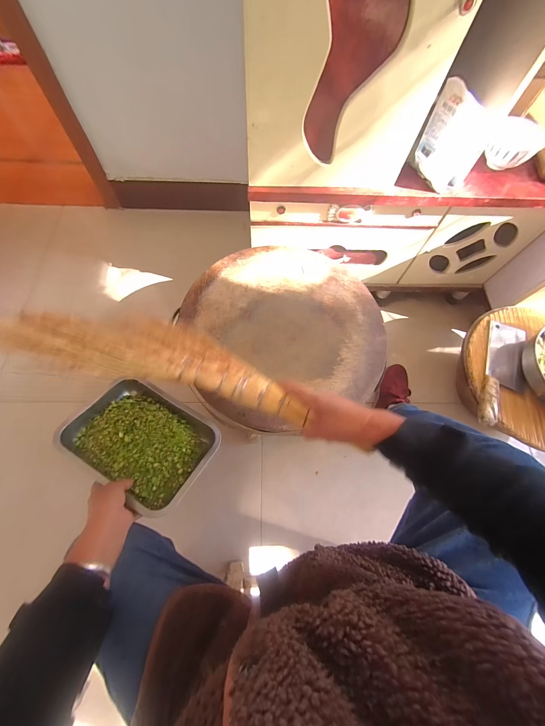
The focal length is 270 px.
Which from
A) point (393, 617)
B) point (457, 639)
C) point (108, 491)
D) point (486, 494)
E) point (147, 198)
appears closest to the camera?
point (457, 639)

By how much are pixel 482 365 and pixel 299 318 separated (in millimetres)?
490

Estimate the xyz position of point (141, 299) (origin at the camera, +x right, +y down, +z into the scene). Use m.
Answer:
(-0.487, -0.234, 1.018)

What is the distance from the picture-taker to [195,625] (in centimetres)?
34.0

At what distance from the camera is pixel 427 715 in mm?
138

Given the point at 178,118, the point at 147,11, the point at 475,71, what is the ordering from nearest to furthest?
1. the point at 475,71
2. the point at 147,11
3. the point at 178,118

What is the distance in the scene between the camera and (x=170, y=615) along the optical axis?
34.8 cm

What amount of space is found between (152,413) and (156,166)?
3.172ft

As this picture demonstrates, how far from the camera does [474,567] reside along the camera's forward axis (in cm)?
35.2

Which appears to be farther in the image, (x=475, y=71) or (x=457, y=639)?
(x=475, y=71)

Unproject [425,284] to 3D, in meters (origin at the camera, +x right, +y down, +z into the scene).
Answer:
(0.524, -0.267, 0.939)

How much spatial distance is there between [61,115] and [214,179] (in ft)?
1.57

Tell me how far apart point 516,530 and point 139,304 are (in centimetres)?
111.3

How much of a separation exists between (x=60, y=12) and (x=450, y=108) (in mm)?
952

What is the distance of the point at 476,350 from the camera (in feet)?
2.38

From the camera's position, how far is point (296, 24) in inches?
14.98

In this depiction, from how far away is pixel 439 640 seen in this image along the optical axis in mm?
167

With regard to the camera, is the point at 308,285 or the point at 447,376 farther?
the point at 447,376

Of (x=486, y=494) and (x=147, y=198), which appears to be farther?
(x=147, y=198)

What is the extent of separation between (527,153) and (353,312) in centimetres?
48.5

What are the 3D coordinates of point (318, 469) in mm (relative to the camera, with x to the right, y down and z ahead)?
(130, 304, 782)

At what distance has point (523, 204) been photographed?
628 millimetres

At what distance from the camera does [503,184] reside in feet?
2.16
